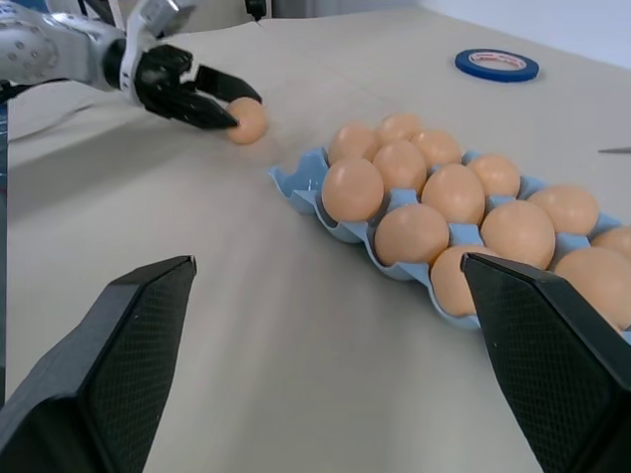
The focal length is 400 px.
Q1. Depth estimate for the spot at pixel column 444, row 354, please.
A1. 22.1 centimeters.

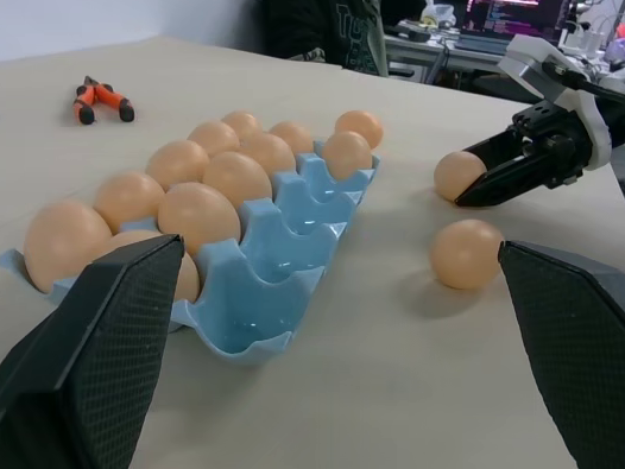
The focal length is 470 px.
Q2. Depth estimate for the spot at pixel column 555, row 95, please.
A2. 34.4 centimeters.

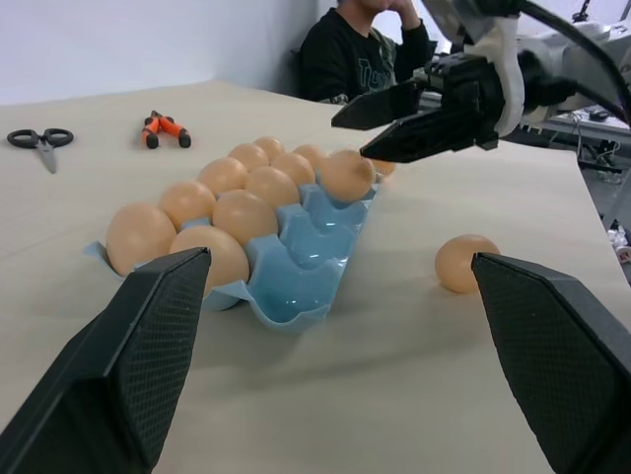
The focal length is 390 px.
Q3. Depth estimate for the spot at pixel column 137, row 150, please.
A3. 48.0 centimeters.

